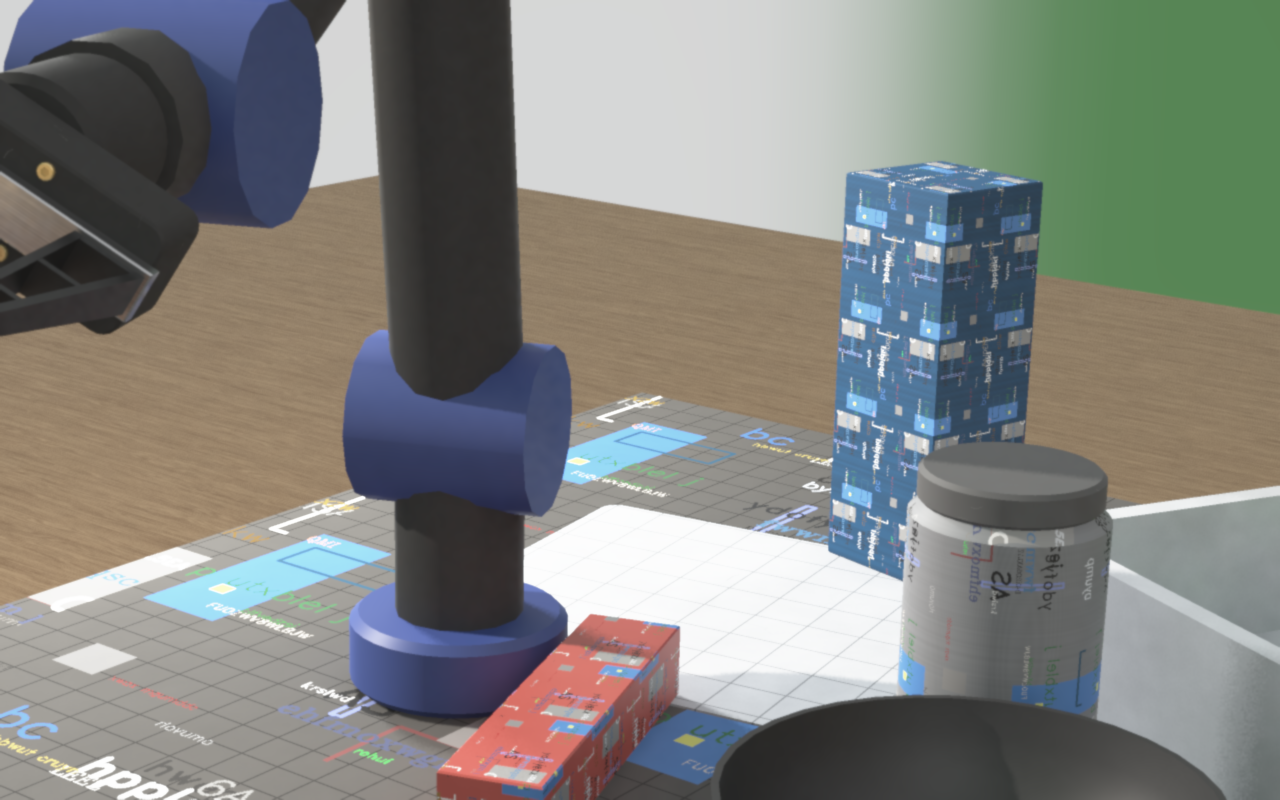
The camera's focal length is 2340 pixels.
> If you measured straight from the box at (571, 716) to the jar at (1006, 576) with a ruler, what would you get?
18.9cm
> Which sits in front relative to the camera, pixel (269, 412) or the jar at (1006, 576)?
the jar at (1006, 576)
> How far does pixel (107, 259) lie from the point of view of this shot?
64.2cm
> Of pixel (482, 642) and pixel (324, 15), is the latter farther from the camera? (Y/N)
N
